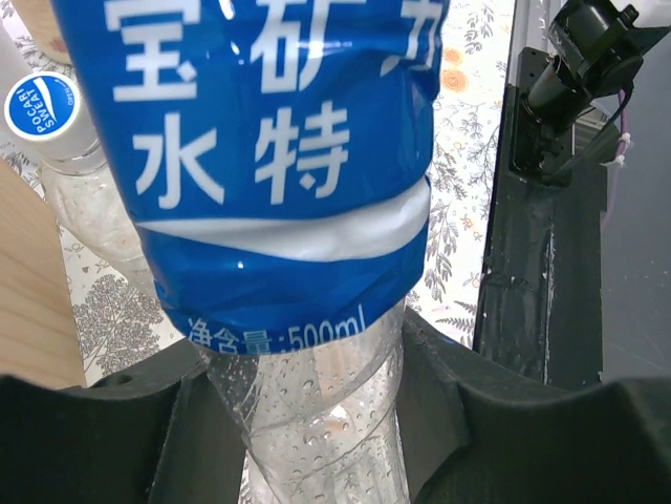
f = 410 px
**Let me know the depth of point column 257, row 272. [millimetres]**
66mm

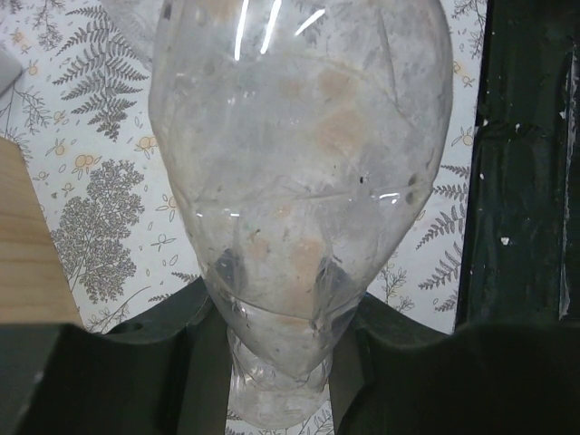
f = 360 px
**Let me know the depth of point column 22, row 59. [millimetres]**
335mm

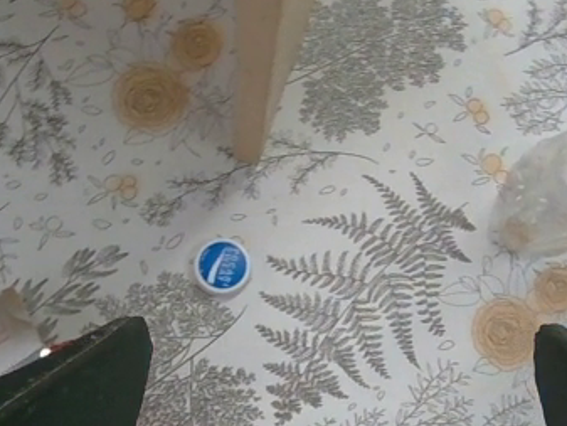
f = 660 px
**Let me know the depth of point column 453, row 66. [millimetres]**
395mm

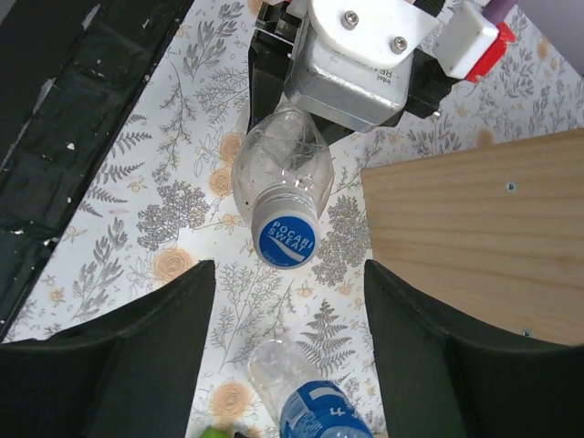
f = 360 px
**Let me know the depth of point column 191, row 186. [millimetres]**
392mm

